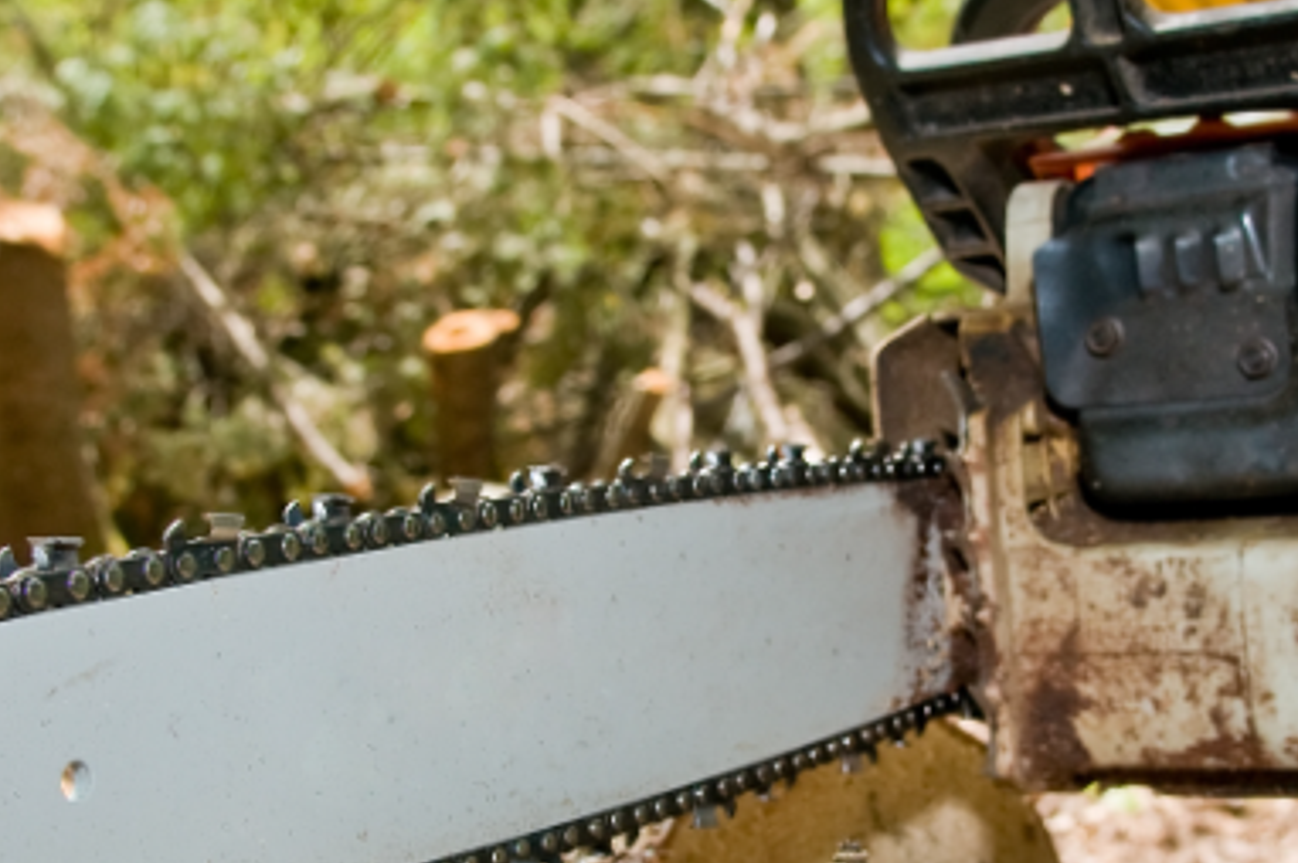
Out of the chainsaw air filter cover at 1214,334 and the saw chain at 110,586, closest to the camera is the saw chain.
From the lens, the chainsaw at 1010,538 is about 0.85 m away.
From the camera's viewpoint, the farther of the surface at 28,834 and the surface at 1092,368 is the surface at 1092,368.
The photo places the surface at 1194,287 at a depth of 0.80 m.
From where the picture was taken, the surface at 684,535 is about 0.79 m away.
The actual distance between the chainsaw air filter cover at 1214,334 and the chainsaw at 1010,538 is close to 0.10 m.
